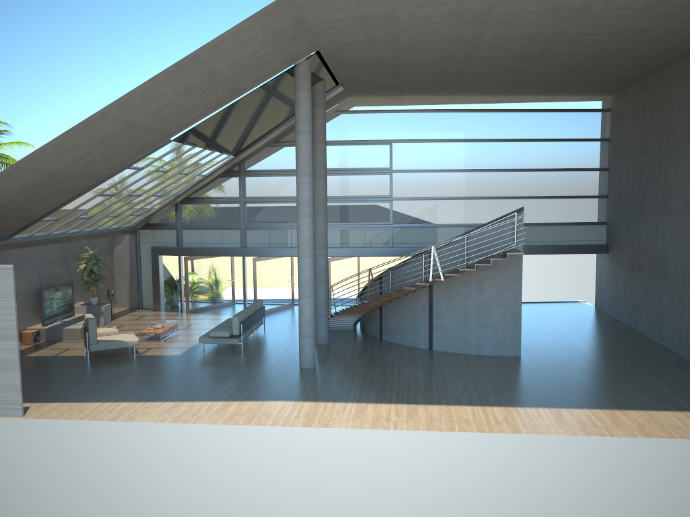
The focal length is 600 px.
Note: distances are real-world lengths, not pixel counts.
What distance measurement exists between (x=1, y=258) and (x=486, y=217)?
1435 cm

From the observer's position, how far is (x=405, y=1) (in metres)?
9.90

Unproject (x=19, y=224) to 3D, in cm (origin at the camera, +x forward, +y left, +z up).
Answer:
(1374, 749, 78)

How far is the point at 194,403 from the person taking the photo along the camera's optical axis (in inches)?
450

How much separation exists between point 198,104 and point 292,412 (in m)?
6.50

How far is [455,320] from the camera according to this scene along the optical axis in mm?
14826

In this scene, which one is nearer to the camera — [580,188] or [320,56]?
[320,56]

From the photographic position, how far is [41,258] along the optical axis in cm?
1744

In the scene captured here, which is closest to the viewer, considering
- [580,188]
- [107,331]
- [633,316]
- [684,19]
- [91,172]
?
[684,19]

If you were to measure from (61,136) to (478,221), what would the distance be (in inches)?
523

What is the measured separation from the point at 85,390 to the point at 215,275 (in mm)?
9398

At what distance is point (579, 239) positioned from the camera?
1997 cm

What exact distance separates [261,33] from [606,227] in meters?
14.2

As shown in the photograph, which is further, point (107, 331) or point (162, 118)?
point (107, 331)

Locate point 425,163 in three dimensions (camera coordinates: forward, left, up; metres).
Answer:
(19.42, -2.62, 3.10)

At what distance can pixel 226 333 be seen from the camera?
1507 cm

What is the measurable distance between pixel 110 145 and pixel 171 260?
28397 millimetres

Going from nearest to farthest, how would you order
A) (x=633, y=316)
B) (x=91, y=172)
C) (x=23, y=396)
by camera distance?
(x=23, y=396) → (x=91, y=172) → (x=633, y=316)

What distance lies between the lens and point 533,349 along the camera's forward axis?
15.2 metres

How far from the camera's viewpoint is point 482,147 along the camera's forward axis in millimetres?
19473

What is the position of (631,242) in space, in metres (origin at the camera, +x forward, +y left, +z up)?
(17.75, -8.50, 0.49)

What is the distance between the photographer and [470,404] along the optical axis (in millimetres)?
11181

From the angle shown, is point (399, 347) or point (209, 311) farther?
point (209, 311)
